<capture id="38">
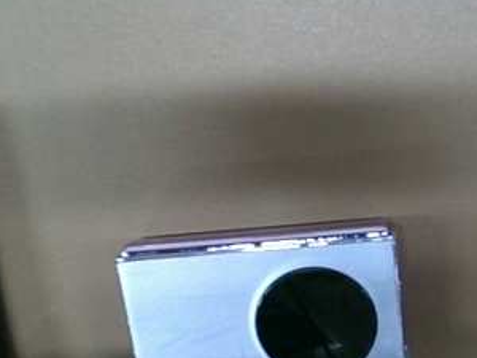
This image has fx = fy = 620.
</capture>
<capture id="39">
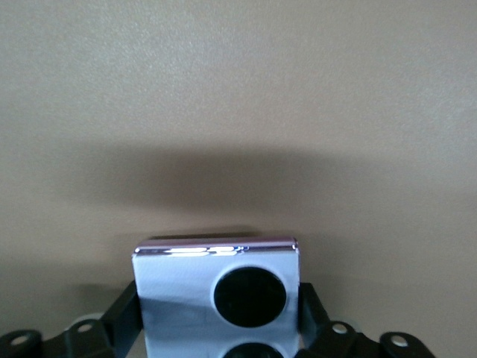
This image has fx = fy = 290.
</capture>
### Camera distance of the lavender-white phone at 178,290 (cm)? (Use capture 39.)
13

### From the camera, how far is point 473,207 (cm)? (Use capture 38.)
16

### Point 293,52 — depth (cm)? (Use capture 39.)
13

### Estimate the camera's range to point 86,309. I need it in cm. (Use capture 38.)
19

